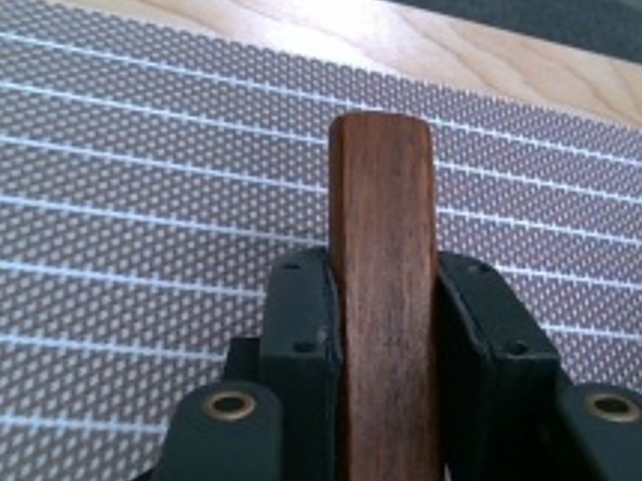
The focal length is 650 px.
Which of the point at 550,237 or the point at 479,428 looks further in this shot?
the point at 550,237

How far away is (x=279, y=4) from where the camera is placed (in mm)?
164

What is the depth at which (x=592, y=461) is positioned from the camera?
6.2 cm

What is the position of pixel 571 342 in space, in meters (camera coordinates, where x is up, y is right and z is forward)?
(-0.021, 0.052, 0.134)

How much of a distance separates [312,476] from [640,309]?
0.102m

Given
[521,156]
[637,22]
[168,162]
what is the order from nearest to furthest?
[168,162] < [521,156] < [637,22]

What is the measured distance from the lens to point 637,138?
178 mm

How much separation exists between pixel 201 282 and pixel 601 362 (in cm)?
8.3

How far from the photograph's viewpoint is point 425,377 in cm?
8.5

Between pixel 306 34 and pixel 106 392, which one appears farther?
pixel 306 34

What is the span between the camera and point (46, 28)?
13.8 cm

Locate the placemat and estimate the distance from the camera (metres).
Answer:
[91,207], 0.119 metres

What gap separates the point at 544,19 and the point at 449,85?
1385 millimetres

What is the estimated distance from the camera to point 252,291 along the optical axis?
119 mm

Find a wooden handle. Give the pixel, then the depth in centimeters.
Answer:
(386, 345), 8.6 centimeters

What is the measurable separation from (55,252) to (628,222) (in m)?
0.130

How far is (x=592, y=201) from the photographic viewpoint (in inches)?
6.25

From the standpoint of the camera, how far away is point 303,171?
0.137 m

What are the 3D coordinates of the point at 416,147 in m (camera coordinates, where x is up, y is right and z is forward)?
(0.013, 0.014, 0.095)
